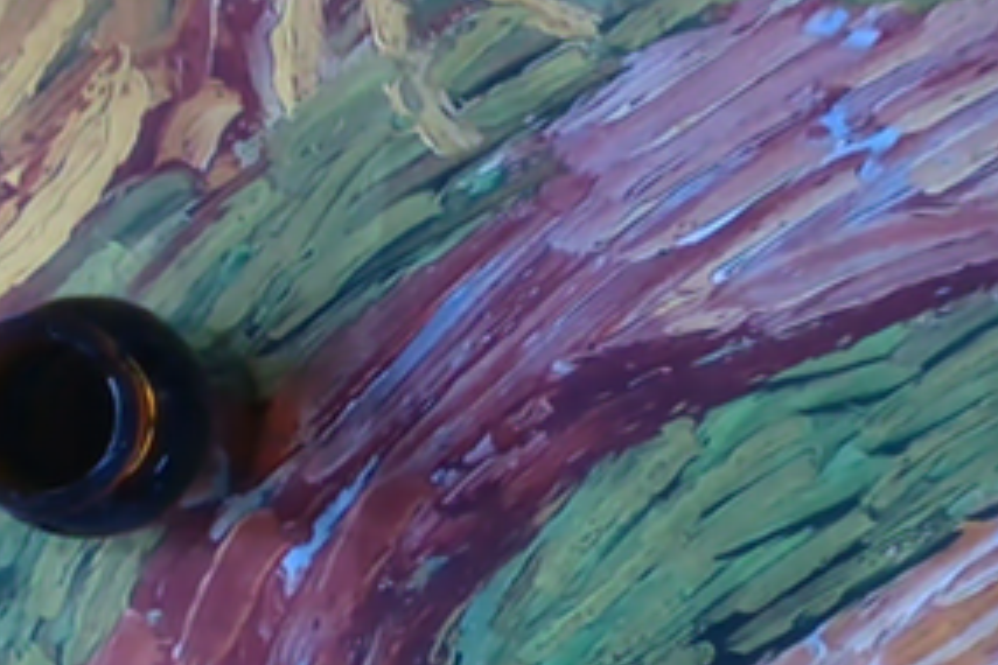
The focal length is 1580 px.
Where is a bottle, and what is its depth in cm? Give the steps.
Location: (92, 428)
Edges: (94, 299), (94, 533)
Apparent span = 533 - 299 = 234 px
Real span: about 5.1 cm
Distance = focal length * real span / apparent span = 1580 * 5.1 / 234 = 34.4 cm
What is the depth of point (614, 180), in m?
0.428
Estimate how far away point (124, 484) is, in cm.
33.5
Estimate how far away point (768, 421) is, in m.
0.428
